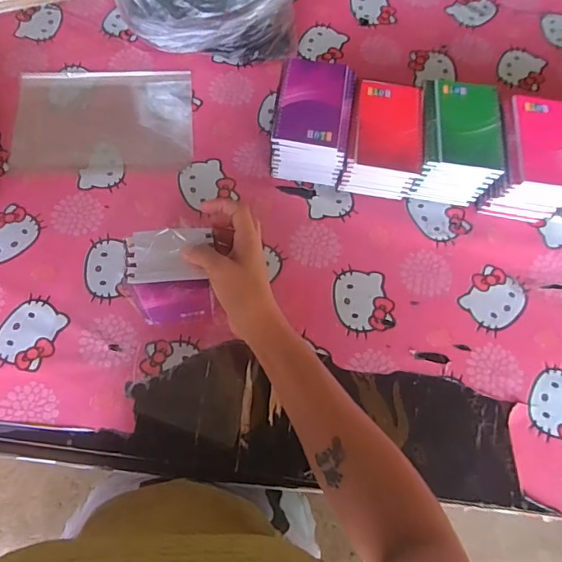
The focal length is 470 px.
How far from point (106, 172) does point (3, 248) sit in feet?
0.546

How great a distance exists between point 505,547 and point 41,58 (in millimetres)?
1650

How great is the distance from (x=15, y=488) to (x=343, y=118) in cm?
134.3

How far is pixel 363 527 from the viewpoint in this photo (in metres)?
0.404

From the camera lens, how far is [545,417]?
60.5 centimetres

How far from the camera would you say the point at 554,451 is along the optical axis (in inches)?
23.36

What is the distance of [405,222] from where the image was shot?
66.2 cm

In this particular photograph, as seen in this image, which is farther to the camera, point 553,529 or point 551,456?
point 553,529

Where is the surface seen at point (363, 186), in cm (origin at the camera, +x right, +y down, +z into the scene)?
(11.0, -12.9, 64.2)

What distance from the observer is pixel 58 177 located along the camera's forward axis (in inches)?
24.49

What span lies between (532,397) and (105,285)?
54.1 centimetres

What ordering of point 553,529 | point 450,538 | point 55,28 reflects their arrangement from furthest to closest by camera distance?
1. point 553,529
2. point 55,28
3. point 450,538

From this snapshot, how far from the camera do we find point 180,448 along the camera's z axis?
54.6 centimetres

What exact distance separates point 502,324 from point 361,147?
0.935 ft

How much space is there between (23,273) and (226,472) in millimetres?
348

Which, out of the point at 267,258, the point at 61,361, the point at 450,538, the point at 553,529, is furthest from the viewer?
the point at 553,529

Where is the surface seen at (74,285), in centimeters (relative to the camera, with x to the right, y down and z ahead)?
(-26.2, 0.4, 58.0)

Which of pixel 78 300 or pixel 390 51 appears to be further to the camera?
pixel 390 51

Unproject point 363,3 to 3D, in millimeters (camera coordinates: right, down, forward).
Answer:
(140, -475, 787)

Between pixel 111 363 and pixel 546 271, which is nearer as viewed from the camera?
pixel 111 363

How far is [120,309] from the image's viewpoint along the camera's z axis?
58.0 cm

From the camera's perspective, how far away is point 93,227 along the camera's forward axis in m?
0.608

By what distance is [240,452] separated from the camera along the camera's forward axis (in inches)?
21.50
